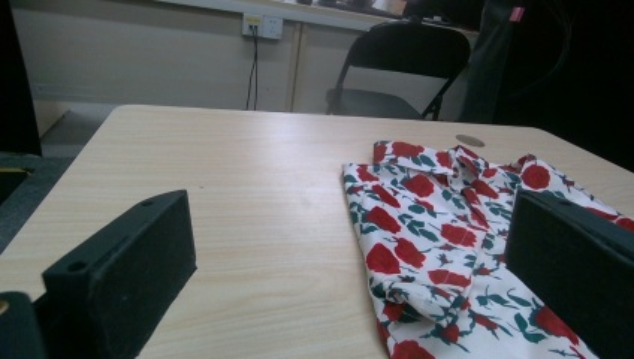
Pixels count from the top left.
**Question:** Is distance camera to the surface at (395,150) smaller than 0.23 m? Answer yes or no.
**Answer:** No.

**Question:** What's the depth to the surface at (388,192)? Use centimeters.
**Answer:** 34.3 cm.

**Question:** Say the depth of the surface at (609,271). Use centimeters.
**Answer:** 6.4 cm.

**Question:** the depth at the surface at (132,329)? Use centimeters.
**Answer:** 6.3 cm.

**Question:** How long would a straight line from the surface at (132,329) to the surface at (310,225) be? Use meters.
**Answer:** 0.230 m.

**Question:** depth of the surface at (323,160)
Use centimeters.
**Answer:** 40.4 cm.

